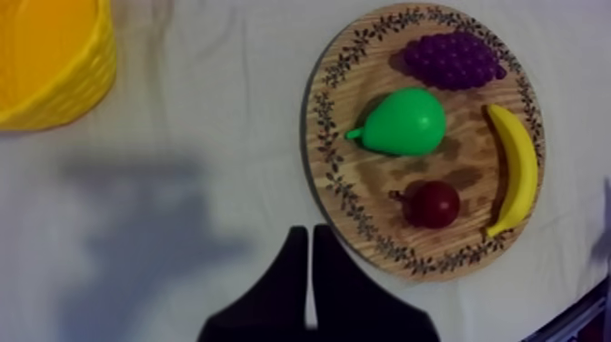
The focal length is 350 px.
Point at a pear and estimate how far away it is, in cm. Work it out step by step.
Position in the image: (404, 129)
Endpoints: (379, 105), (423, 154)
Size in pixels = sqrt((423 - 379)^2 + (154 - 105)^2) = 66 px
Actual size ≈ 6.5 cm
Distance from the camera = focal length * actual size / size in pixels = 350 * 6.5 / 66 = 34.5 cm
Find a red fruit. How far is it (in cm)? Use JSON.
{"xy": [435, 199], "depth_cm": 33.6}
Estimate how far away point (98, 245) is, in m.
0.324
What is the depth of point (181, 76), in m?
0.351
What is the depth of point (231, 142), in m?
0.354
